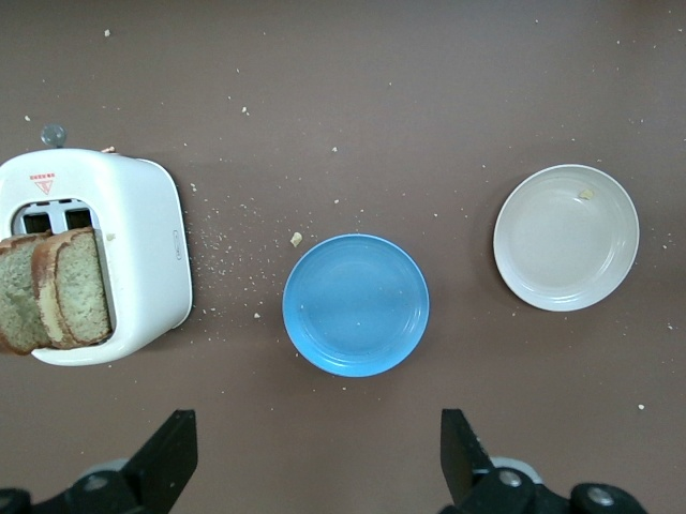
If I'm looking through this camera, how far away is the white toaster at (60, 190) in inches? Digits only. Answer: 15.9
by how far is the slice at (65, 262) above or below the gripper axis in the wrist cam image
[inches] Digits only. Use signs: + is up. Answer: 1.7
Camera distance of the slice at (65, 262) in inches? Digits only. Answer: 14.6
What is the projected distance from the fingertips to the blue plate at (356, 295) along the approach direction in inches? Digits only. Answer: 16.2
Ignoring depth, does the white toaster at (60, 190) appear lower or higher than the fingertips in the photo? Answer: Higher.
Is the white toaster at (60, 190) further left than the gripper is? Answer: Yep.
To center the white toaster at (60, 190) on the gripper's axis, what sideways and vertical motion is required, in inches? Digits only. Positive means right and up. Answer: -10.7, 4.4
